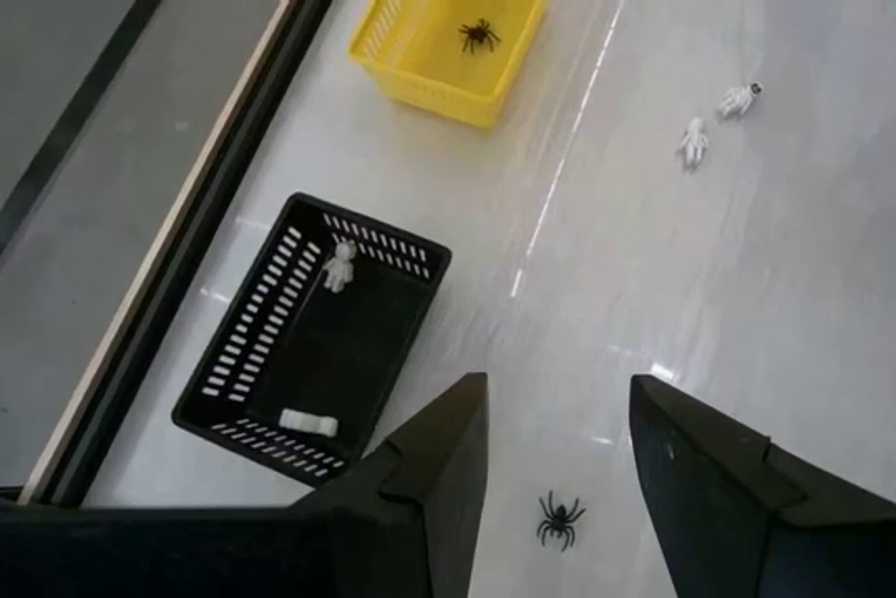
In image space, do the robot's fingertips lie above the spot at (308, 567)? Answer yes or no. Yes
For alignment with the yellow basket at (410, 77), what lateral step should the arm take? 8.0 cm left
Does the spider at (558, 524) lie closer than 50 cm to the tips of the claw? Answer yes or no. Yes
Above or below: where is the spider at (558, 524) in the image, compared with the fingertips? Below
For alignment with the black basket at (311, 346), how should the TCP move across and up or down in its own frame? 14.8 cm left / 9.6 cm down
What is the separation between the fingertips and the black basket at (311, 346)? 29.5 cm
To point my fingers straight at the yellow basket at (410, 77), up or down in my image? Up
